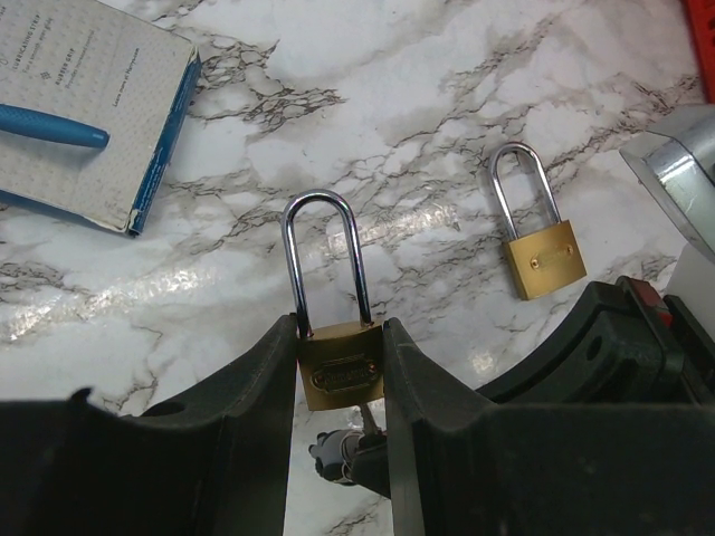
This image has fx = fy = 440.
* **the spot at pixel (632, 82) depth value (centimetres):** 36.8
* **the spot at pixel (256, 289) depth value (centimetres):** 27.5
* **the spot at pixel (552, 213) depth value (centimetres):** 33.2
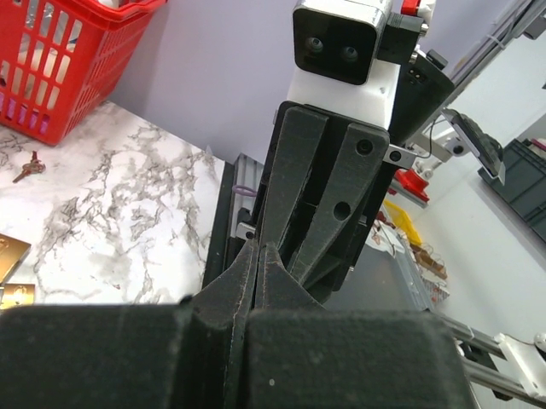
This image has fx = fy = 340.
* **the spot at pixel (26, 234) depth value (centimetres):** 39.2
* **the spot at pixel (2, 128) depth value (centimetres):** 48.0
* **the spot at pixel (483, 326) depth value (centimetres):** 213.3
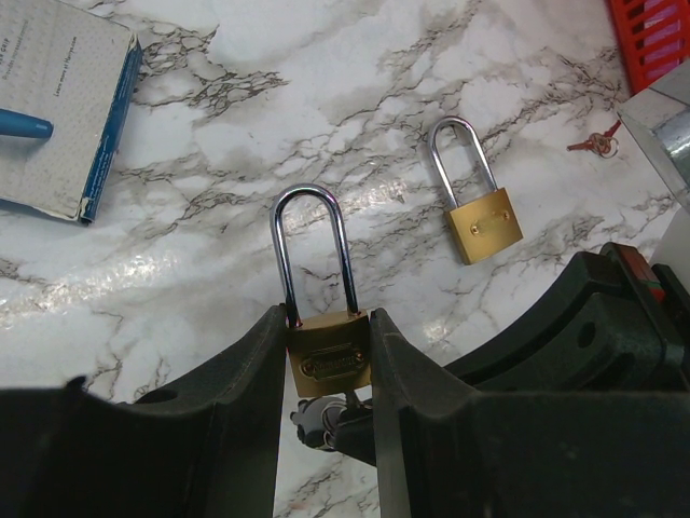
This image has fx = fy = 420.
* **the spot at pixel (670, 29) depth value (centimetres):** 35.8
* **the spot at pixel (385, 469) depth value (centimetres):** 3.0
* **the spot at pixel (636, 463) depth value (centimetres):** 3.7
